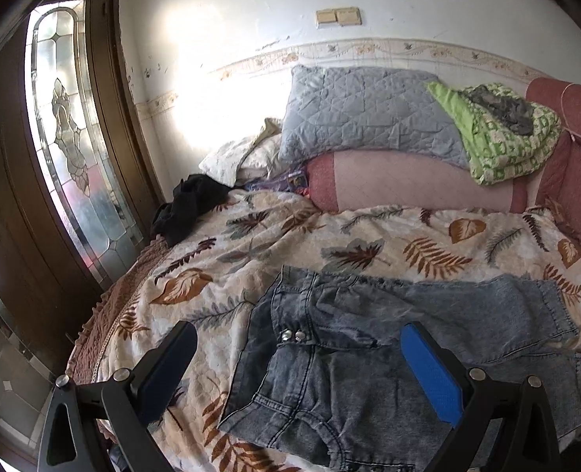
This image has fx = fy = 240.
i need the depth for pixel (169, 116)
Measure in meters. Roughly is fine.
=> 1.03 m.
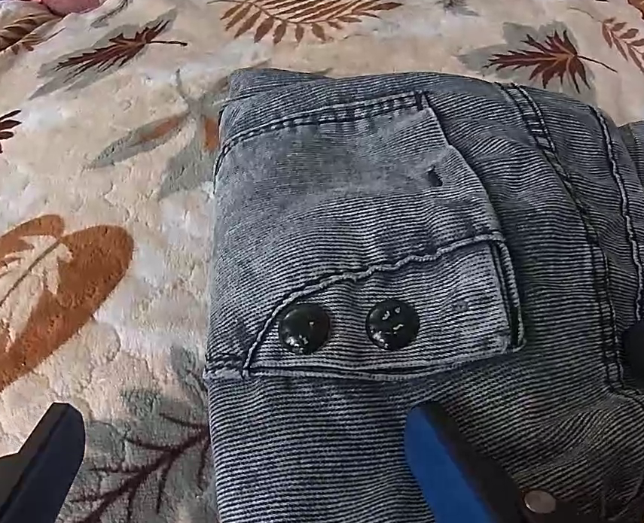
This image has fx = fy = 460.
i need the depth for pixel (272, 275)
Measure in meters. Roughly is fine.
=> 0.14 m.
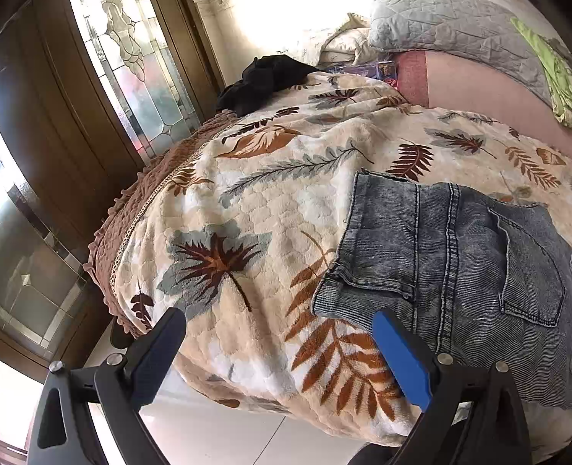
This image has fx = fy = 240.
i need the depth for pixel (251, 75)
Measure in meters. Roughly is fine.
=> 0.61 m.
